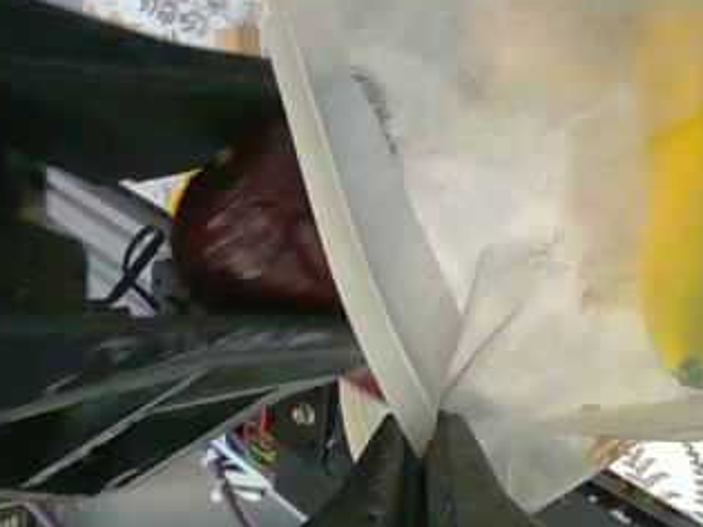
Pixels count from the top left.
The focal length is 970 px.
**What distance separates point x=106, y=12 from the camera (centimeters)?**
Close to 70.4 cm.

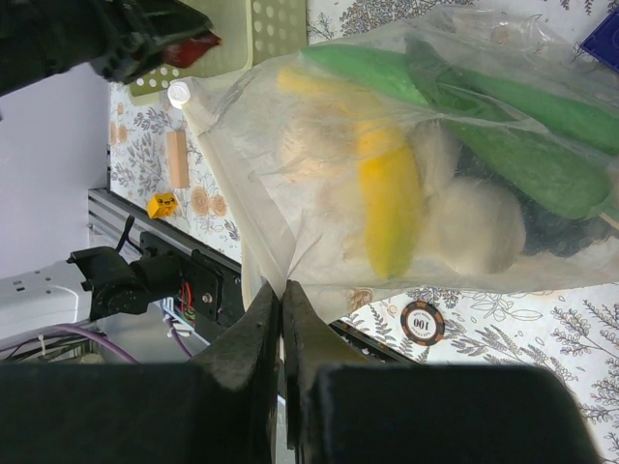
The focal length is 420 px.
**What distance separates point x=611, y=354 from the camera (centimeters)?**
Close to 28.8 cm.

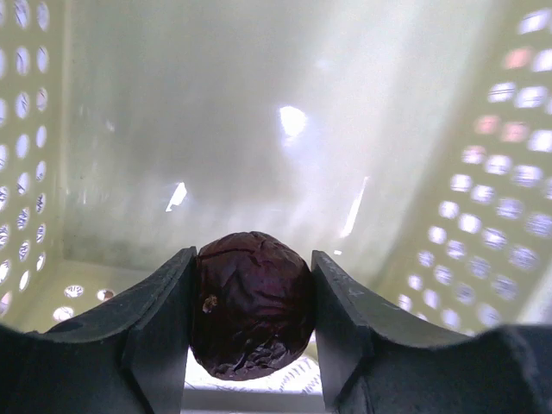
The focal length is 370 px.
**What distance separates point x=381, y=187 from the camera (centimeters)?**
Close to 20.8 cm.

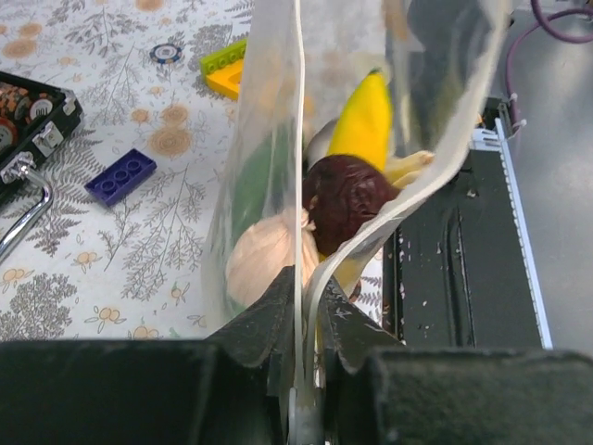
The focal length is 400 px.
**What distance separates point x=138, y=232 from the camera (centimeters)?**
Close to 37.9 cm.

